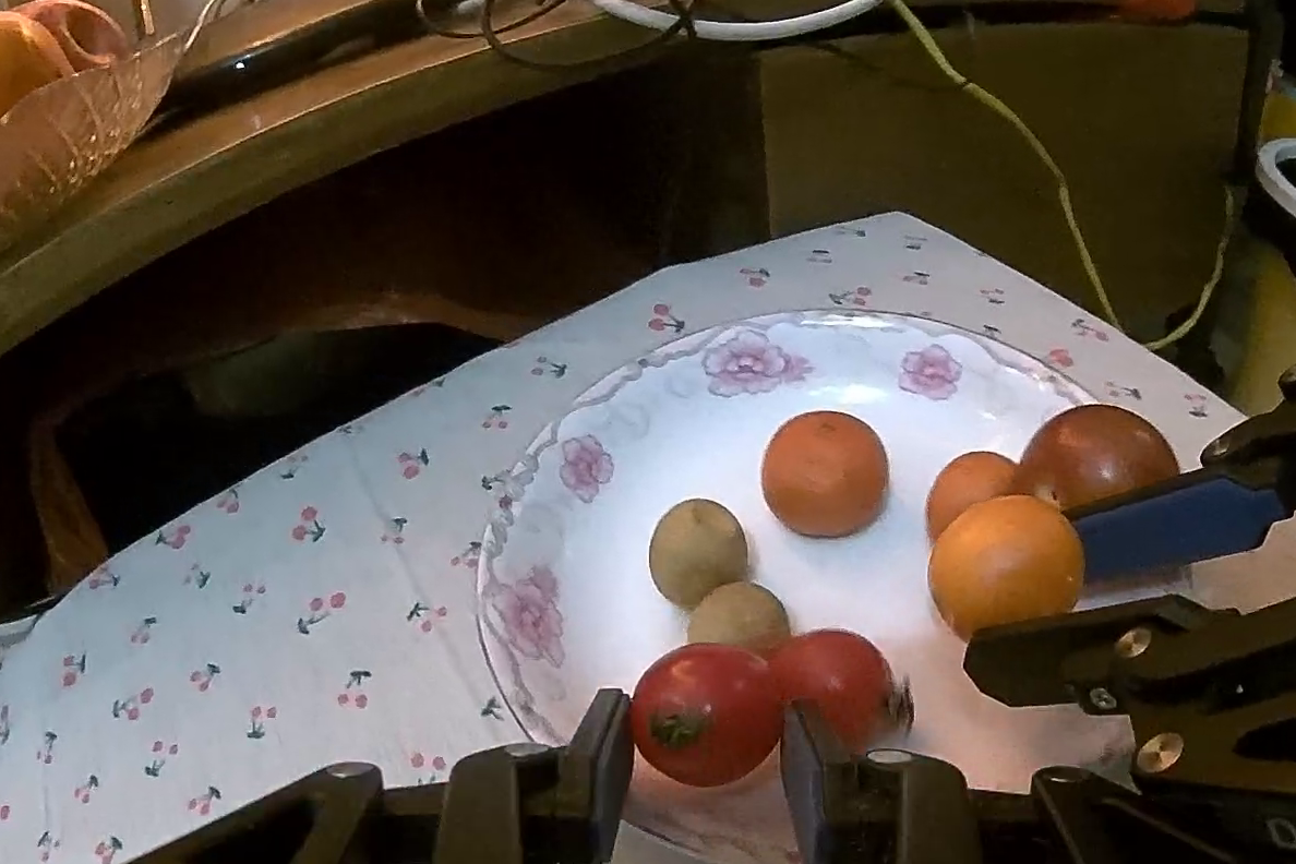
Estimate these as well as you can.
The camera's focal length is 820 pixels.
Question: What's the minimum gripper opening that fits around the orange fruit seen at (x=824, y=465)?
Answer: 1.4 in

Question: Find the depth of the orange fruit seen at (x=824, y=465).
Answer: 8.3 in

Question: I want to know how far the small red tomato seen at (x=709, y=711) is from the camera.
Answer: 5.7 in

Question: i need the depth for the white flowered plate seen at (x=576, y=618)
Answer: 8.1 in

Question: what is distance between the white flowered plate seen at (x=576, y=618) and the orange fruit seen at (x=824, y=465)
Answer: 3.0 in

